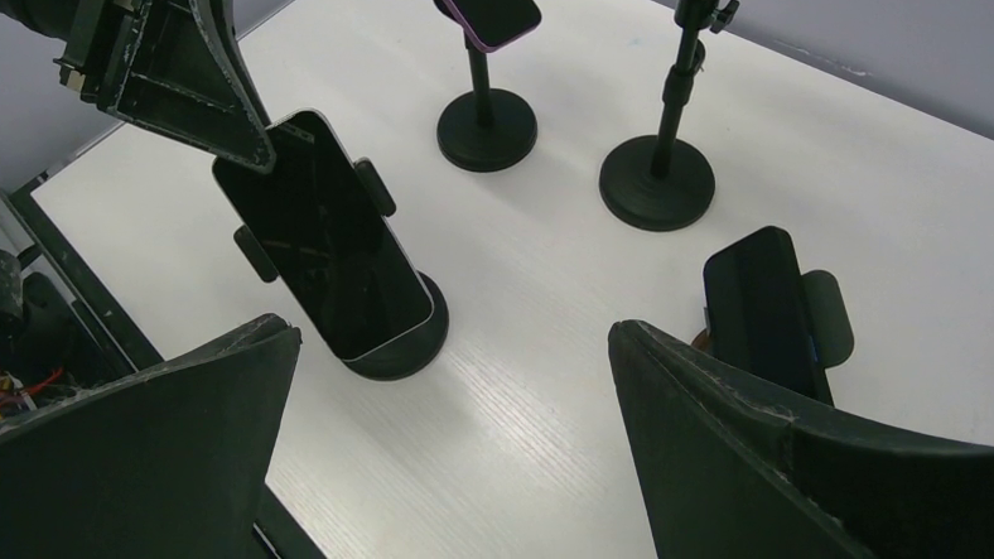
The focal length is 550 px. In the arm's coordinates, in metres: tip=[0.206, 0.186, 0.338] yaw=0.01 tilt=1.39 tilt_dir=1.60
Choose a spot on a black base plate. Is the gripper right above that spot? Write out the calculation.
Black base plate: at (656, 205)
Spot straight below the gripper: (511, 481)
Error right in the picture: about 0.152 m
Error up in the picture: about 0.244 m
Picture right, in the arm's axes = (cos(yaw), sin(yaw)) = (cos(0.01), sin(0.01)) = (1.000, 0.010)
Picture up, in the arm's axes = (-sin(yaw), cos(yaw)) = (-0.010, 1.000)
Move = error right * picture right + error up * picture up = 0.152 * (1.000, 0.010) + 0.244 * (-0.010, 1.000) = (0.150, 0.246) m
Target = tip + move = (0.206, 0.186) + (0.150, 0.246) = (0.356, 0.432) m
Length of the move = sqrt(0.150^2 + 0.246^2) = 0.288 m
Lined up (within 0.02 m)? 0.288 >= 0.02, so no
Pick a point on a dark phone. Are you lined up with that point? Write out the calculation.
Dark phone: at (753, 280)
Spot straight below the gripper: (511, 481)
Error right in the picture: about 0.186 m
Error up in the picture: about 0.120 m
Picture right, in the arm's axes = (cos(yaw), sin(yaw)) = (cos(0.01), sin(0.01)) = (1.000, 0.010)
Picture up, in the arm's axes = (-sin(yaw), cos(yaw)) = (-0.010, 1.000)
Move = error right * picture right + error up * picture up = 0.186 * (1.000, 0.010) + 0.120 * (-0.010, 1.000) = (0.185, 0.122) m
Target = tip + move = (0.206, 0.186) + (0.185, 0.122) = (0.391, 0.308) m
Length of the move = sqrt(0.185^2 + 0.122^2) = 0.222 m
Lined up (within 0.02 m)? 0.222 >= 0.02, so no
